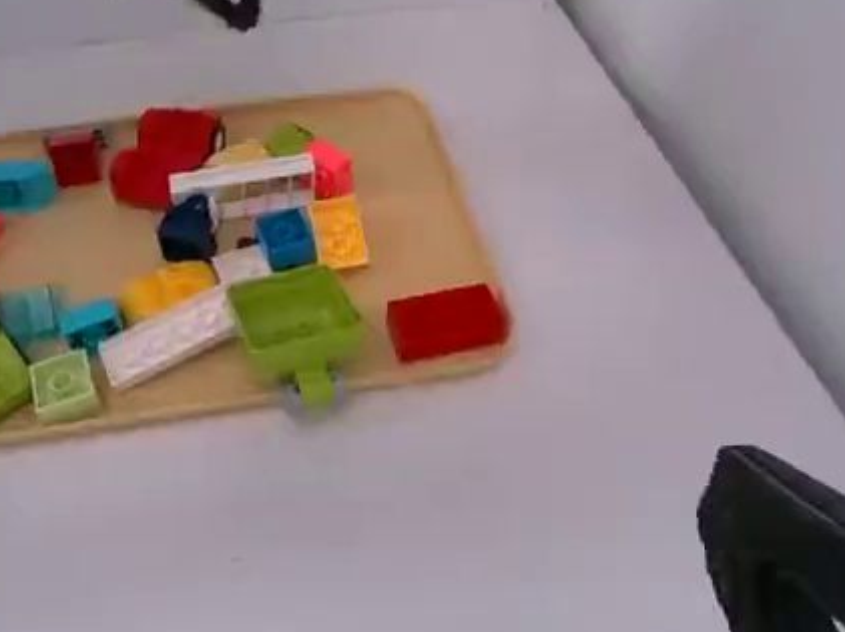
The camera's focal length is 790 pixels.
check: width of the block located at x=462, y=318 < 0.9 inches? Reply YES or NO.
NO.
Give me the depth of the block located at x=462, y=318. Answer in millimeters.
I'd estimate 464 millimeters.
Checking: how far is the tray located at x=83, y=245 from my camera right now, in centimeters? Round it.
Estimated at 54 centimeters.
